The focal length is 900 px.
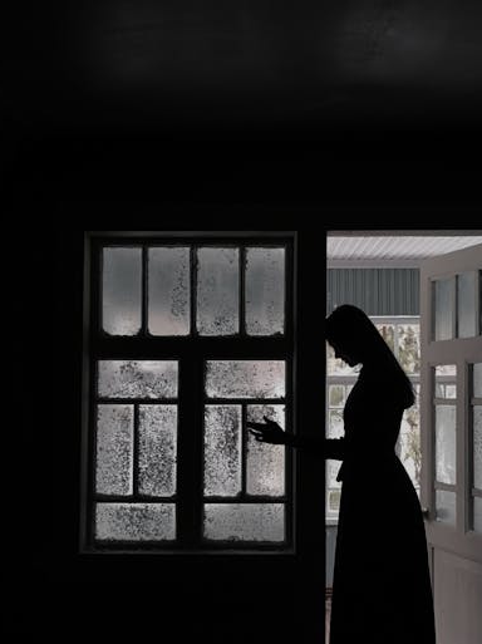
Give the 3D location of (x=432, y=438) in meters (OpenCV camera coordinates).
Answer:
(0.98, 0.60, 4.57)

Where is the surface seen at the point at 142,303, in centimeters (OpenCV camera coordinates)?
(-44, -8, 396)

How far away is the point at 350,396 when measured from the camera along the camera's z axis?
3.55m

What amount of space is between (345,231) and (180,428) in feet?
3.66

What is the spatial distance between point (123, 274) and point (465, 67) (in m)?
1.70

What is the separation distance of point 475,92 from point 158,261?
1503 mm

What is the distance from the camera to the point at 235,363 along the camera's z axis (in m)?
3.93

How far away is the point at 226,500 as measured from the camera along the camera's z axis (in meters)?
3.87

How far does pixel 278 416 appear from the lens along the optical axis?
389 centimetres

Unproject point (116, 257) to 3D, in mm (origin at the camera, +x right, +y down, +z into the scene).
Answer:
(-554, -282, 3983)

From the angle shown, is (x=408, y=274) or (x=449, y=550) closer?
(x=449, y=550)

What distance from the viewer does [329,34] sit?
9.00 ft

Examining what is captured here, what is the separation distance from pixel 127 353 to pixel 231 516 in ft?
2.77

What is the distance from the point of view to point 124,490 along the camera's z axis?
3885 mm

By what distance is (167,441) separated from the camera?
3.90 metres

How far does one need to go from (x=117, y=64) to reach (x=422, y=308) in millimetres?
2255

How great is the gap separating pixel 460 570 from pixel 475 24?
102 inches

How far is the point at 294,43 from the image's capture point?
2817 mm

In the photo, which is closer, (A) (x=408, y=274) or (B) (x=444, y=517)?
(B) (x=444, y=517)

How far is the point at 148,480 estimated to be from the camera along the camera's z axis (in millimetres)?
3887
